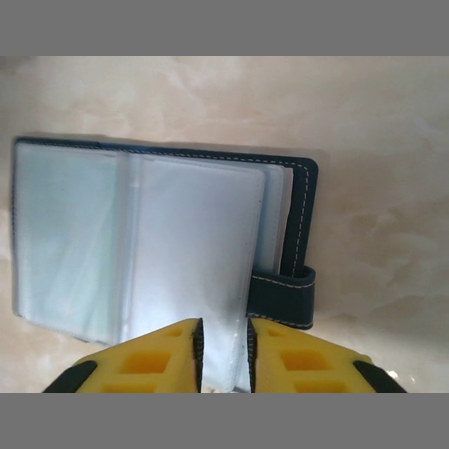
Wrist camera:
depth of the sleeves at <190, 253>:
0.12 m
